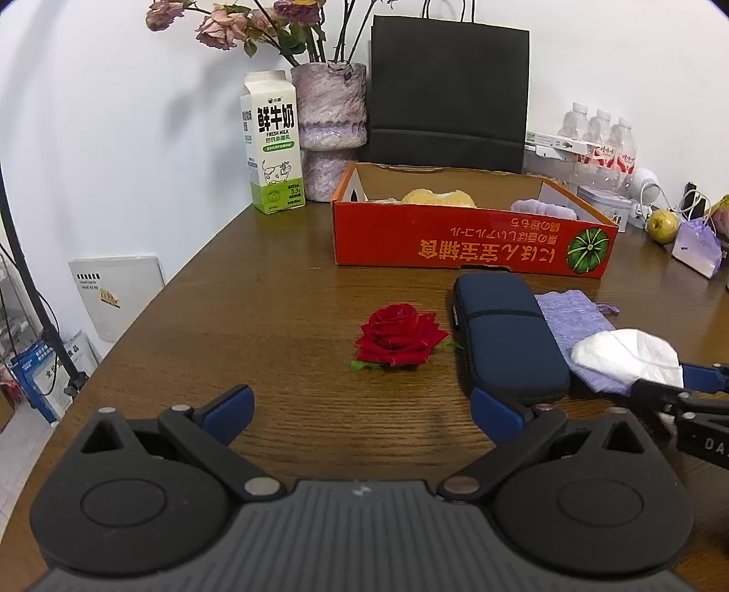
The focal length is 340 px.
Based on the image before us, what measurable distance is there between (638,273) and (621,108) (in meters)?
0.430

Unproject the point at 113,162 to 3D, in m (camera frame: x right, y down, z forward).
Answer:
(-0.637, -0.360, 0.641)

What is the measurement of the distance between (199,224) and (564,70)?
0.884 meters

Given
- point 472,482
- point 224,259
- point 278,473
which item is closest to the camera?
point 472,482

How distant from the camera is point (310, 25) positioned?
0.363m

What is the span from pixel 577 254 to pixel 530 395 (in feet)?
0.761

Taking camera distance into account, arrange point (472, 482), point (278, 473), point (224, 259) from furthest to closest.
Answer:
1. point (224, 259)
2. point (278, 473)
3. point (472, 482)

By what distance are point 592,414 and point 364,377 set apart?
165mm

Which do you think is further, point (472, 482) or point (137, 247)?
point (137, 247)

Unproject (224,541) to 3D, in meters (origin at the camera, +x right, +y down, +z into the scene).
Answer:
(-0.022, 0.038, 0.042)

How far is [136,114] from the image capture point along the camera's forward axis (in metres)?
0.576

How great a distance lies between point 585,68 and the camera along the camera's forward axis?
45.5 cm

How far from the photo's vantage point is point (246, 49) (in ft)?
1.241

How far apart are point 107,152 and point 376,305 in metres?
0.836

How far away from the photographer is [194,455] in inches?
2.65

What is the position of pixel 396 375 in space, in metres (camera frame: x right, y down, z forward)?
(0.023, 0.050, 0.233)

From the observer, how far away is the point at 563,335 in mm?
251

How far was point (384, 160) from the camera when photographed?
20.47 inches

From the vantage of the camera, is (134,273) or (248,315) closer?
(248,315)

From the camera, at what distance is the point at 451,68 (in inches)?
16.82

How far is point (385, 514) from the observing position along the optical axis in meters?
0.051

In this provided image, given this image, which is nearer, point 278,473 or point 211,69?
point 278,473

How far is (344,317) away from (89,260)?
98.4 cm
